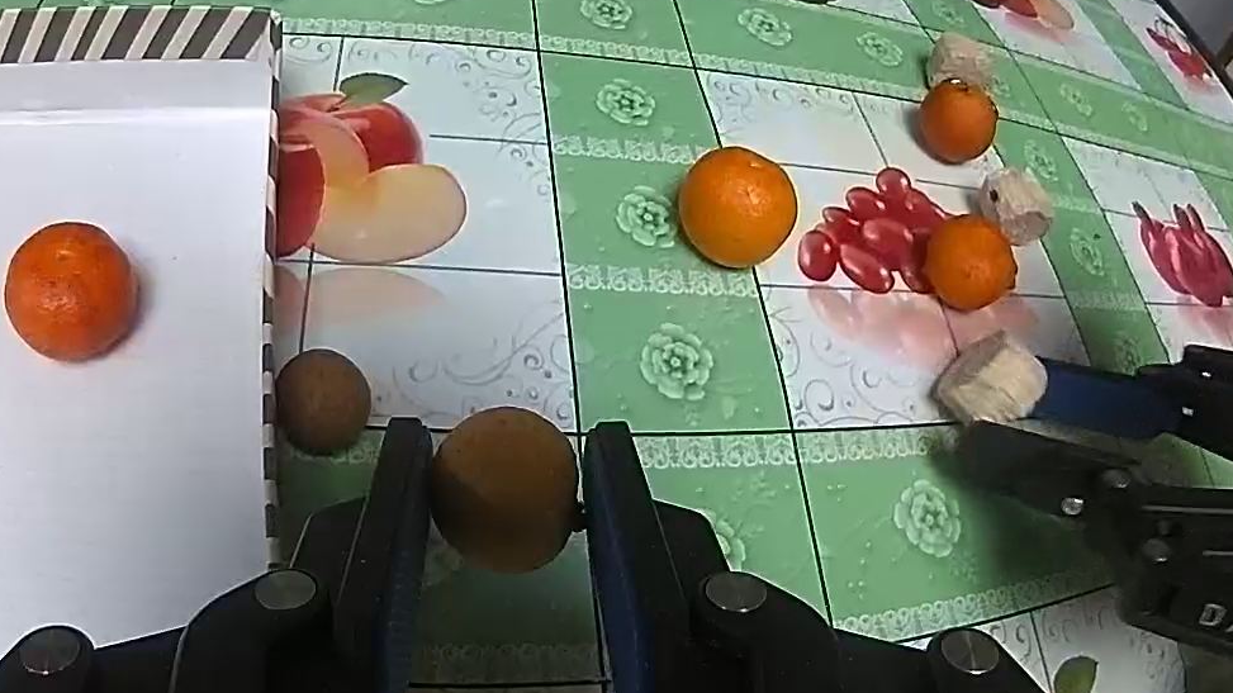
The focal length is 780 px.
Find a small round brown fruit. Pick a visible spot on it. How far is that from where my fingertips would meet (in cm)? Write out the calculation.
Where the fingertips would meet: at (502, 467), depth: about 13.1 cm
Small round brown fruit: at (502, 476), depth: about 11.0 cm
Ahead = object depth - fingertip depth = 11.0 - 13.1 = -2.1 cm
Right of the fingertips: about 0.0 cm
Down from the fingertips: about -0.4 cm
Straight-line distance = sqrt(ahead^2 + right^2 + down^2) = sqrt((-2.1)^2 + 0.0^2 + (-0.4)^2) = 2.1 cm
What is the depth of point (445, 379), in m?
0.192
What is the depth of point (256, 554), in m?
0.155
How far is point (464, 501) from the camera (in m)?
0.110
